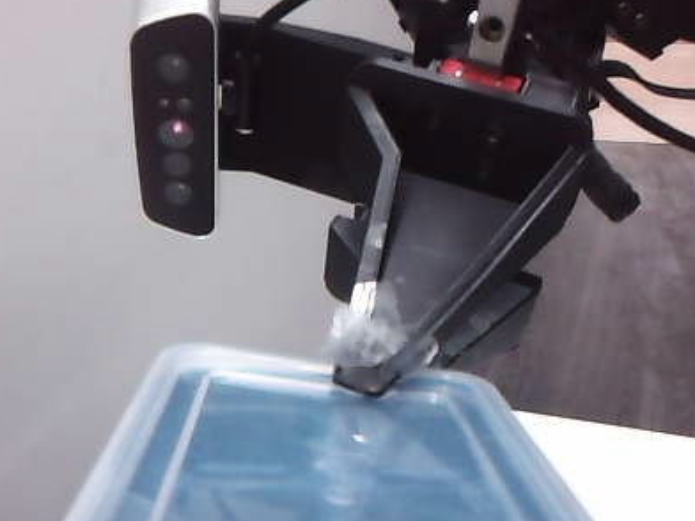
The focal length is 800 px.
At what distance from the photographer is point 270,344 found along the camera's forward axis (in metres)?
1.486

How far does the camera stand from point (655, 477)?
1.559ft

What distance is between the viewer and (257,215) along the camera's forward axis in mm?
1386

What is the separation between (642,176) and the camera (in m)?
2.872

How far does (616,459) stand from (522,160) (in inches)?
14.22

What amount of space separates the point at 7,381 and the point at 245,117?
2.413ft

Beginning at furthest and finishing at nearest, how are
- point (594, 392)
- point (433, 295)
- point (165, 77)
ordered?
point (594, 392)
point (165, 77)
point (433, 295)

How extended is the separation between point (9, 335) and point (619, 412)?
1.216m

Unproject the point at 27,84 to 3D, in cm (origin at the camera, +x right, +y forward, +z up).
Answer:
(-33.6, 87.3, 18.4)

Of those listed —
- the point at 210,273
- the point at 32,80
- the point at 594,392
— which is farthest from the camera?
the point at 594,392

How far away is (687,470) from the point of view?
0.478 m

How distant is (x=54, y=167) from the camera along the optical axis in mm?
918

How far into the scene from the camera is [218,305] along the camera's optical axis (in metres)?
1.294

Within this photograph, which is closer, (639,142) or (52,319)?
(52,319)

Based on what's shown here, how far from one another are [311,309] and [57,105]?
2.671ft

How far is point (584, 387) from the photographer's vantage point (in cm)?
171.9

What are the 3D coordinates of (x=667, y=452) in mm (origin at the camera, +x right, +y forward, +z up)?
(201, 495, -121)

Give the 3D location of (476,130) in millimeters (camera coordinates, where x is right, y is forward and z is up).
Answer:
(30, 192, 31)

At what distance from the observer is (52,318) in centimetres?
93.5

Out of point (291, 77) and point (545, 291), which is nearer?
point (291, 77)

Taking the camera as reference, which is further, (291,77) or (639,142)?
(639,142)

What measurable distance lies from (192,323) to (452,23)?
1.058m

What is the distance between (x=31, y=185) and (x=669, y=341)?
4.890ft
